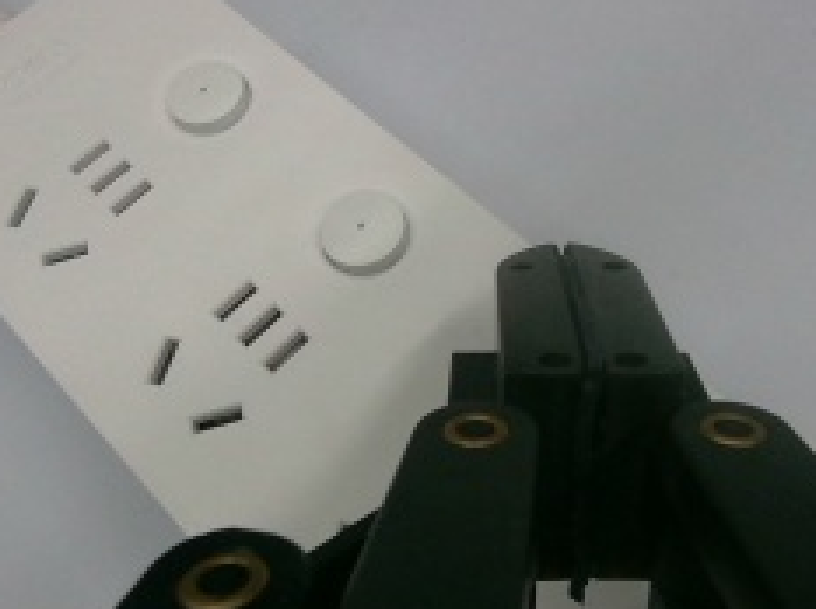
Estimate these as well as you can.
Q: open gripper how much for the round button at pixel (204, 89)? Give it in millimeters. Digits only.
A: 14
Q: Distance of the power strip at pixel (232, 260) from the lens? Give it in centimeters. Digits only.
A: 12.5
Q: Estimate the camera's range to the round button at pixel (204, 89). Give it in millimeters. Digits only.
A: 137
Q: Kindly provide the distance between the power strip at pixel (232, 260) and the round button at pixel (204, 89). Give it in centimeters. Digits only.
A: 3.6
